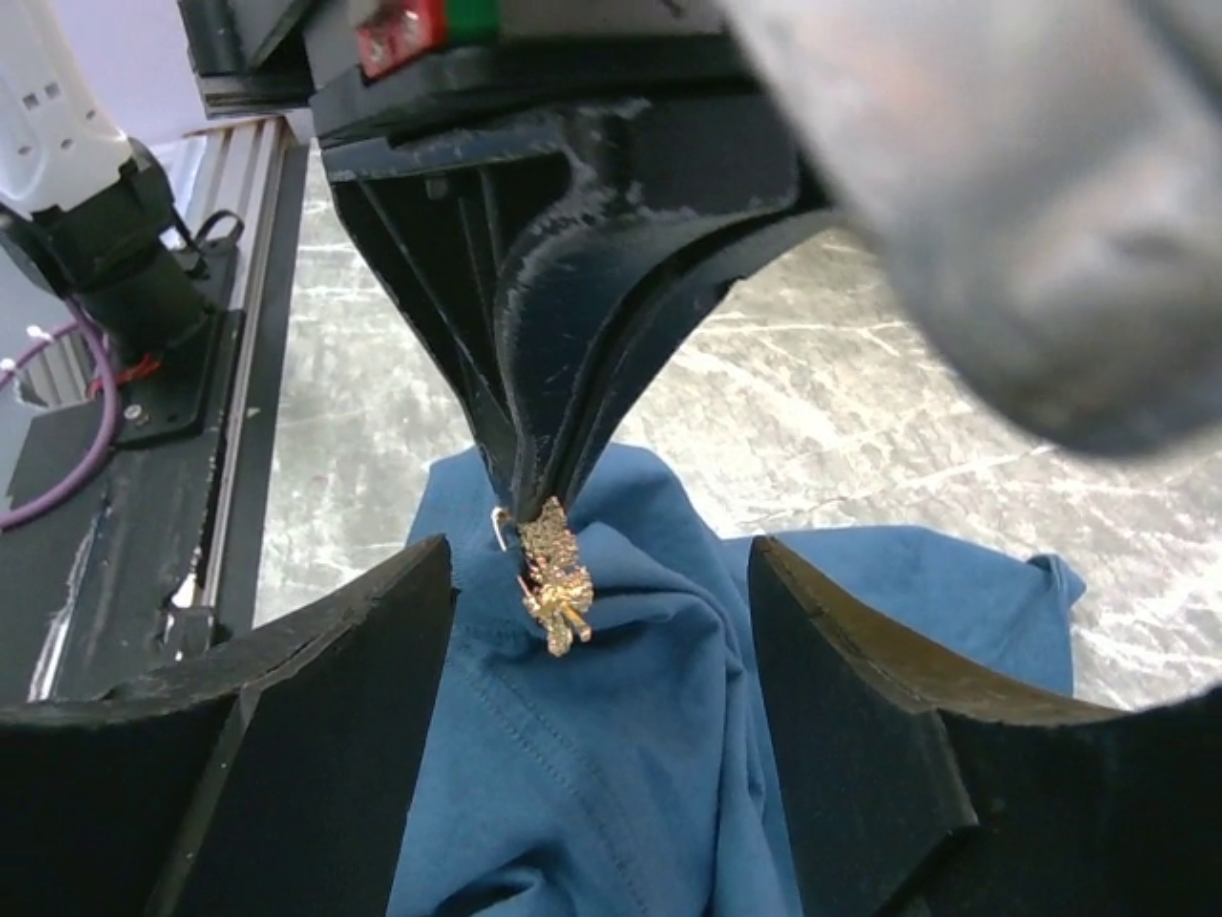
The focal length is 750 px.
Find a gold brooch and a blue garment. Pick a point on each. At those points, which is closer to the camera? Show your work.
Gold brooch: pixel (558, 587), depth ≈ 16.2 cm
Blue garment: pixel (600, 782), depth ≈ 19.2 cm
Compare the depths: 16.2 < 19.2
Closer: gold brooch
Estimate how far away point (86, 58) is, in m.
0.631
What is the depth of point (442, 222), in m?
0.125
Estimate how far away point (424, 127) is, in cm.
8.3
